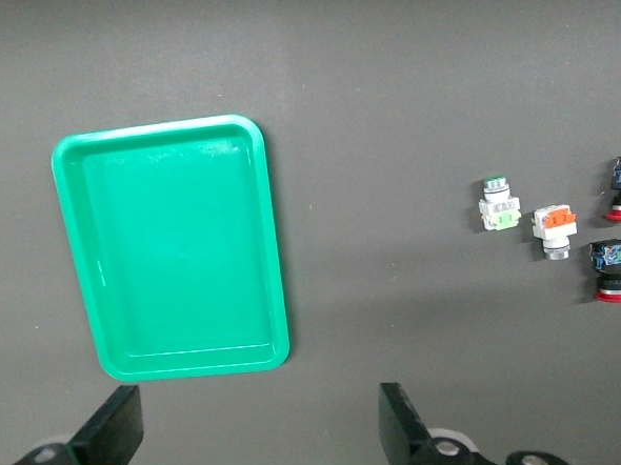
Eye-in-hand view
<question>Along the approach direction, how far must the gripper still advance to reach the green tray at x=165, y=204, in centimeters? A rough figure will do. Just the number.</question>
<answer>38</answer>
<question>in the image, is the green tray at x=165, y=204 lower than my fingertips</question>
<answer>No</answer>
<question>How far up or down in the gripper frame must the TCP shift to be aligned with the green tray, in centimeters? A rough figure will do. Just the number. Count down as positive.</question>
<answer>-10</answer>
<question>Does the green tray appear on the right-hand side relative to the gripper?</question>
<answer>No</answer>
